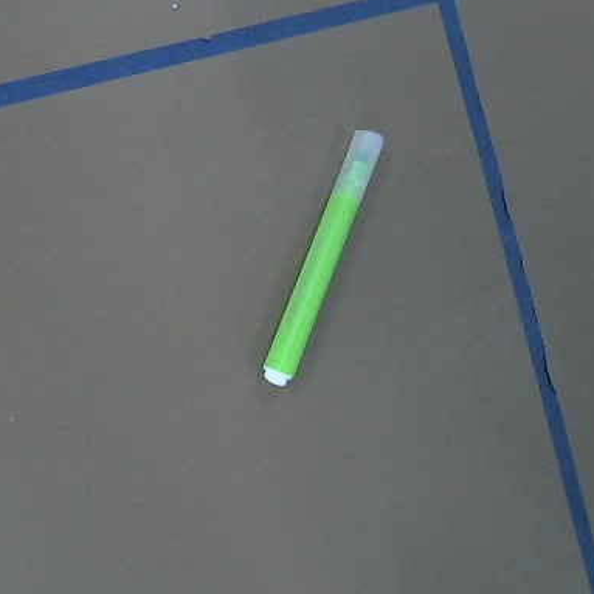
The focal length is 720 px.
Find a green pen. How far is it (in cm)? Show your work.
Location: (309, 289)
Edges: (273, 384), (370, 132)
Apparent span = sqrt((370 - 273)^2 + (384 - 132)^2) = 270 px
True span ≈ 13.4 cm
Distance from the camera = focal length * true span / apparent span = 720 * 13.4 / 270 = 35.7 cm
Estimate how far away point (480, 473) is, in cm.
39.1
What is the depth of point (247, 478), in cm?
35.7
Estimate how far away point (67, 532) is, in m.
0.34
